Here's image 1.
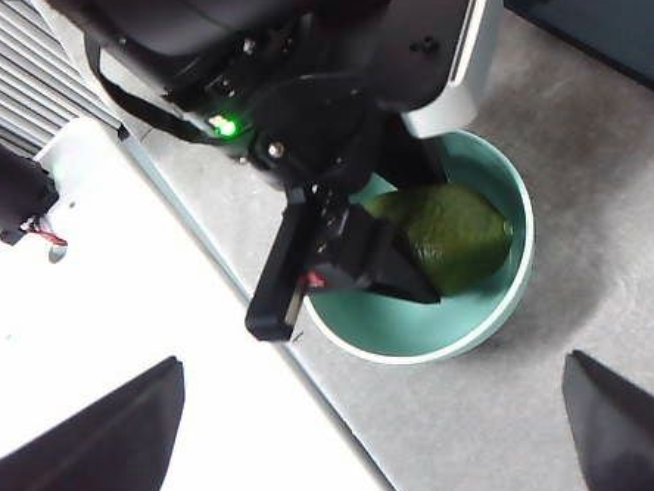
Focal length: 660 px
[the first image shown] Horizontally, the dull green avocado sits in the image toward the right.
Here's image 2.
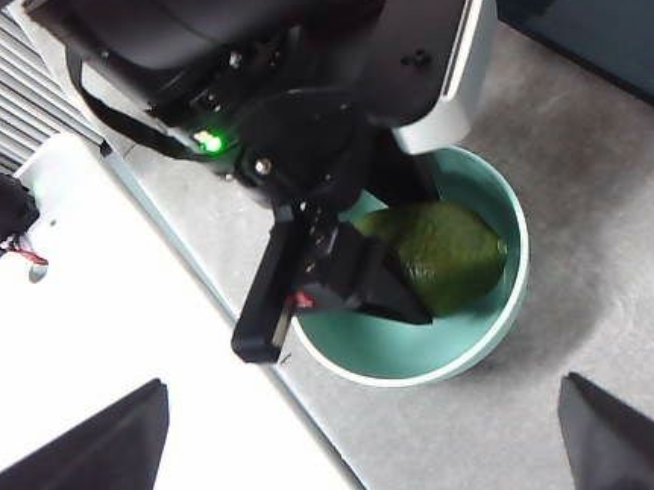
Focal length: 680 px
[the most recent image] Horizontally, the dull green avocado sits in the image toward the right.
